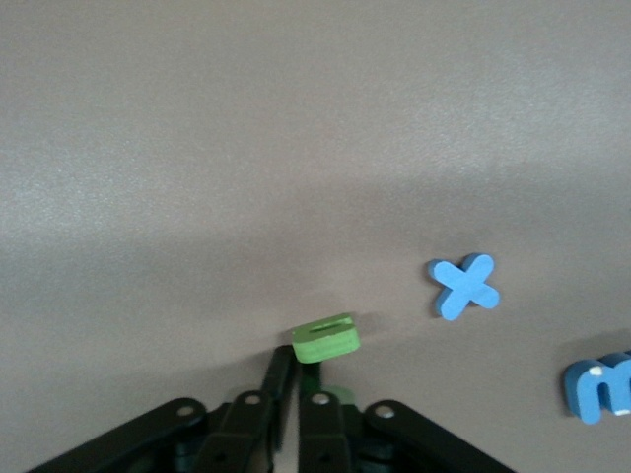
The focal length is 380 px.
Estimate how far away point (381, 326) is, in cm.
15.4
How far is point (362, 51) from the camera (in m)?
0.144
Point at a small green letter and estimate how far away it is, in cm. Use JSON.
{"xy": [324, 341], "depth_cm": 13.5}
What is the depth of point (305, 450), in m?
0.088
